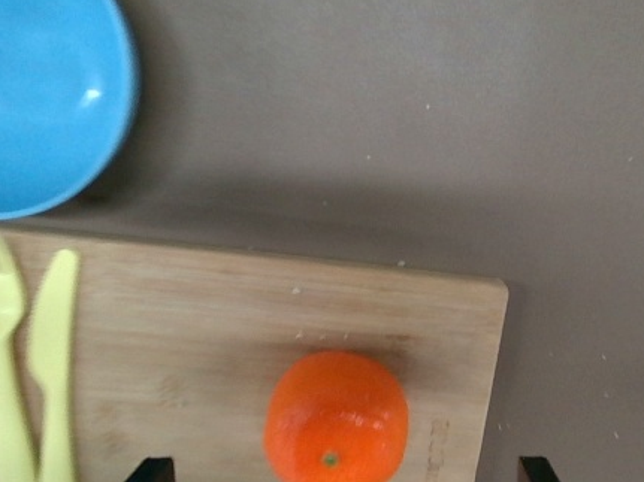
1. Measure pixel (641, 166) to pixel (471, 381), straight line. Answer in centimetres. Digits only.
15.4
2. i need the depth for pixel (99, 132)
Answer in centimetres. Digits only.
29.9
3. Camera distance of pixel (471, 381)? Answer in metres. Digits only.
0.322
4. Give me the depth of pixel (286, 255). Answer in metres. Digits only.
0.322
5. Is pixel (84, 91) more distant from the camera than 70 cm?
no
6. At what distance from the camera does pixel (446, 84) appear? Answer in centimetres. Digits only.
30.3
